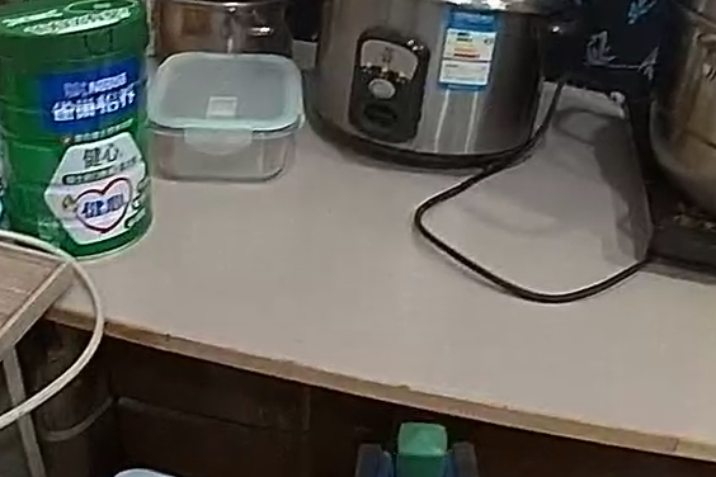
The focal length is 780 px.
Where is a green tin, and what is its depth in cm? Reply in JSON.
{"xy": [70, 126], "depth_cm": 52.3}
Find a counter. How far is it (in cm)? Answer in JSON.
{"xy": [541, 315], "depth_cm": 61.1}
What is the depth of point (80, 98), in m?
0.52
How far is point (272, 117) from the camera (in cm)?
69.7
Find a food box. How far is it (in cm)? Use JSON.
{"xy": [222, 99], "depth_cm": 71.9}
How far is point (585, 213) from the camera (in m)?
0.77
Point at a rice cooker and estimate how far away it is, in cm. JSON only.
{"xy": [434, 24], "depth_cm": 69.5}
